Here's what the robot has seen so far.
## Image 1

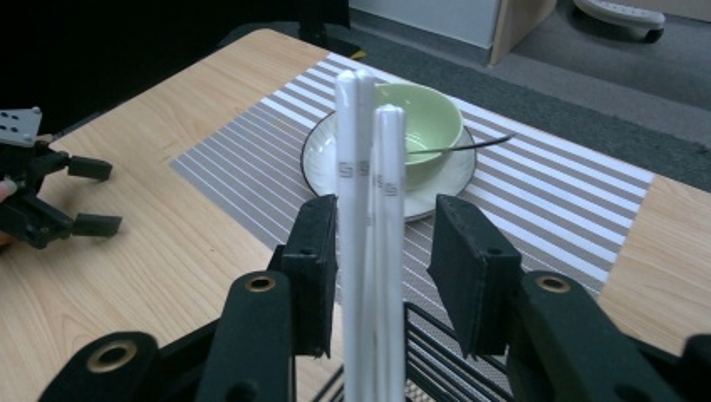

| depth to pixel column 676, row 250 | 31.3 centimeters |
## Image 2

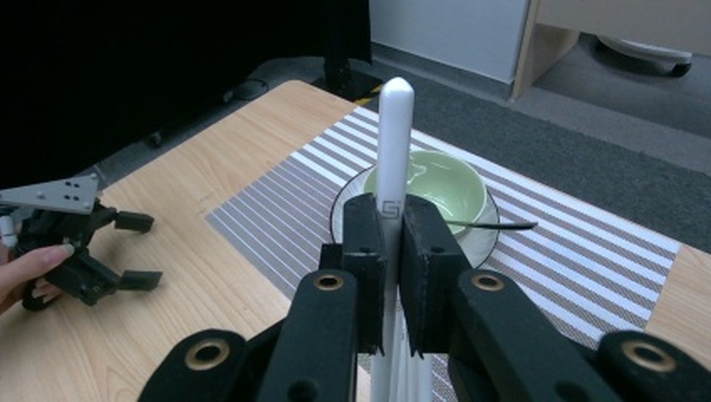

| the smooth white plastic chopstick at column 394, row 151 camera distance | 8.6 centimeters |
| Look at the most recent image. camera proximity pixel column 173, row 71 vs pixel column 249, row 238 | pixel column 249, row 238 |
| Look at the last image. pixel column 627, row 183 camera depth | 115.4 centimeters |
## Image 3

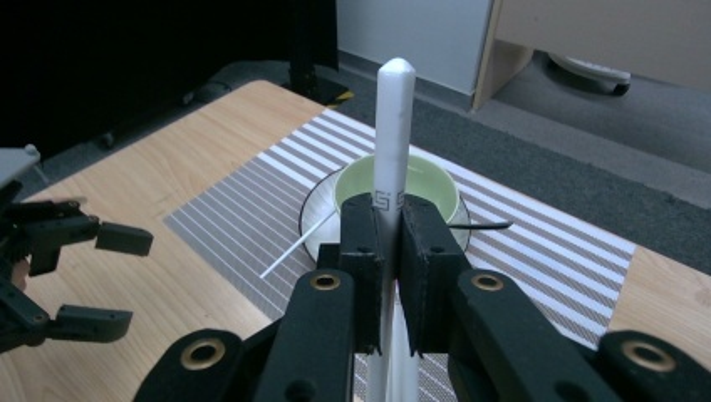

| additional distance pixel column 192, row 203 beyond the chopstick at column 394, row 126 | 37.3 centimeters |
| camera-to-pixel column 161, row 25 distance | 137.9 centimeters |
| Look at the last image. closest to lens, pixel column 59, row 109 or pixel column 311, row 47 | pixel column 59, row 109 |
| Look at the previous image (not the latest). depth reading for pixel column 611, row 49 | 167.8 centimeters |
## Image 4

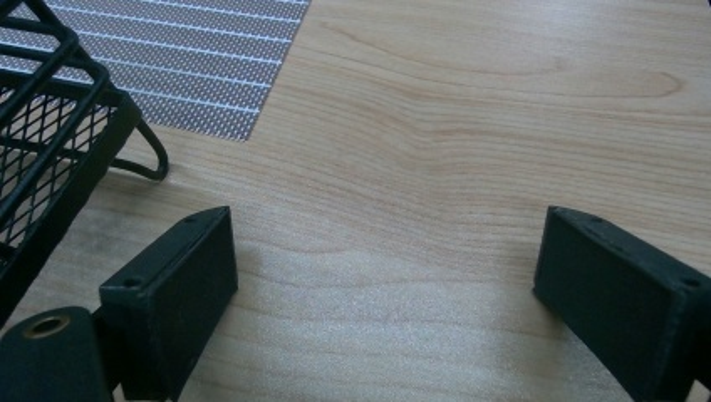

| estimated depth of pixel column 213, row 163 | 12.0 centimeters |
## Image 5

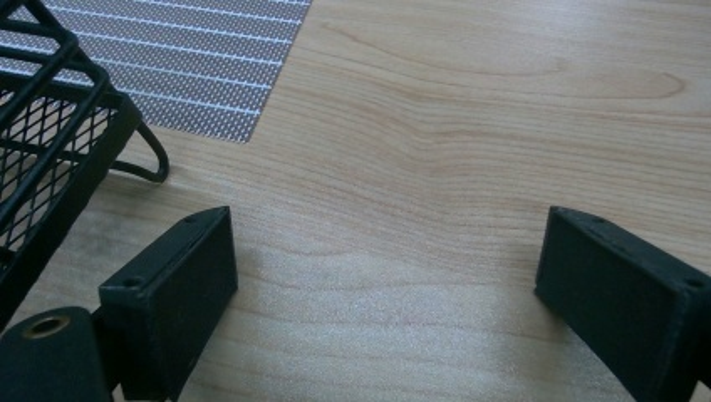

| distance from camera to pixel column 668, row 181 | 11.6 centimeters |
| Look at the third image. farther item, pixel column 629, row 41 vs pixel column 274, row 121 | pixel column 629, row 41 |
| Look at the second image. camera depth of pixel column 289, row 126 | 59.1 centimeters |
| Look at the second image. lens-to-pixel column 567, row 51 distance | 169.6 centimeters |
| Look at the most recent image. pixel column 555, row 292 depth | 8.3 centimeters |
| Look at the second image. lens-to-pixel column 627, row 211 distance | 108.5 centimeters |
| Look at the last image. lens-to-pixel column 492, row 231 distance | 10.8 centimeters |
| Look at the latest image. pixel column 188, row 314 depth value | 6.7 centimeters |
